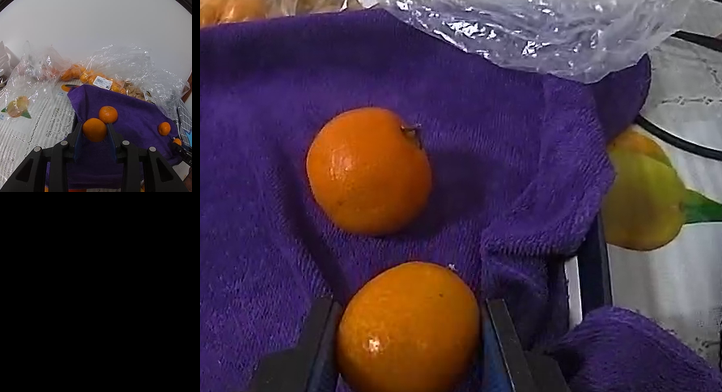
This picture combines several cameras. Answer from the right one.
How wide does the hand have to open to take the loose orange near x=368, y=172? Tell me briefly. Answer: Close to 1.5 inches.
